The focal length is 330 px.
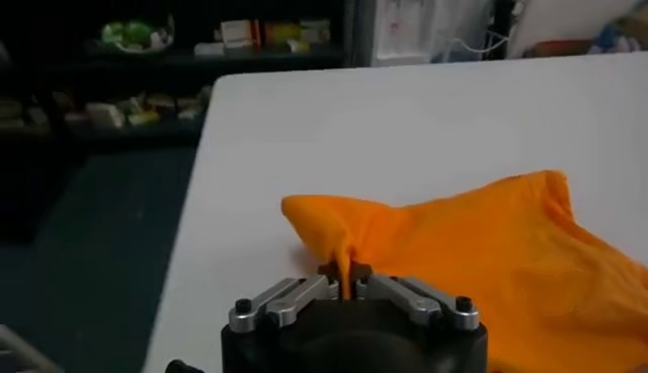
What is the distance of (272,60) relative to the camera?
1.55m

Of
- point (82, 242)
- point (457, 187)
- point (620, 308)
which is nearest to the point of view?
point (620, 308)

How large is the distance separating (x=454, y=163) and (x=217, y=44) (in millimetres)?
1513

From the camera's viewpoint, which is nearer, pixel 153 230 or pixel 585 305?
pixel 585 305

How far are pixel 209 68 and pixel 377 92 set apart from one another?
1.51m

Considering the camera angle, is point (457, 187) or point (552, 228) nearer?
point (552, 228)

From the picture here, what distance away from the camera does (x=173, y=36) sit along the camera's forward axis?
1.61 meters

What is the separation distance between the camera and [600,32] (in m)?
1.90

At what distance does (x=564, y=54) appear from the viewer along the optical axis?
78.71 inches

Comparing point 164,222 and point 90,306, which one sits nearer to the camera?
point 90,306

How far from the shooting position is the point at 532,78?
1.808ft

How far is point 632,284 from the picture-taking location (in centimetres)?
25.9

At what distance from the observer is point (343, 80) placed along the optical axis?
21.58 inches

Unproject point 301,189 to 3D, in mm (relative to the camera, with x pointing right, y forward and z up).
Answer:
(-27, 352, 0)

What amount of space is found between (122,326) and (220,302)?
1091mm

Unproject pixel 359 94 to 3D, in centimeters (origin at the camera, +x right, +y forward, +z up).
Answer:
(5.0, 51.0, 14.5)

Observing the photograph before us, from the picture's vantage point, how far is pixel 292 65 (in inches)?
69.36

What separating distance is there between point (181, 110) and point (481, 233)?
186.1 cm

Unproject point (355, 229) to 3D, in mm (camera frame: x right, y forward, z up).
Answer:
(23, 268, -32)

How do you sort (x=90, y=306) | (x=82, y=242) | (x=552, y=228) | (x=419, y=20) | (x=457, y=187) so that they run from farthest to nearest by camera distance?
1. (x=419, y=20)
2. (x=82, y=242)
3. (x=90, y=306)
4. (x=457, y=187)
5. (x=552, y=228)

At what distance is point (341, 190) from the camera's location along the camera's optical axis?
351 millimetres

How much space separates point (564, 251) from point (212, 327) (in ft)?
0.95

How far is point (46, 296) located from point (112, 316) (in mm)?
275
